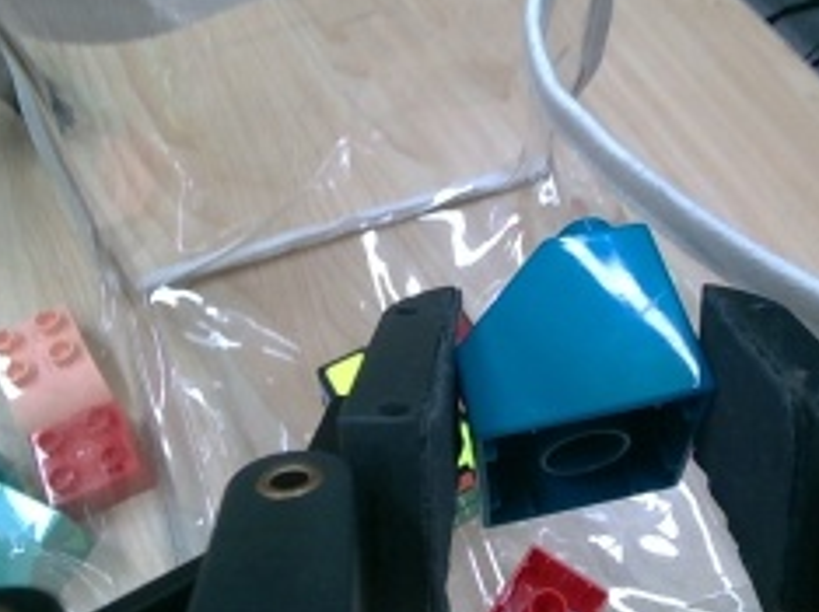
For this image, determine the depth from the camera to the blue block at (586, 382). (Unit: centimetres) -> 8.5 centimetres
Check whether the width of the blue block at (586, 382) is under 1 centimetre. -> nope
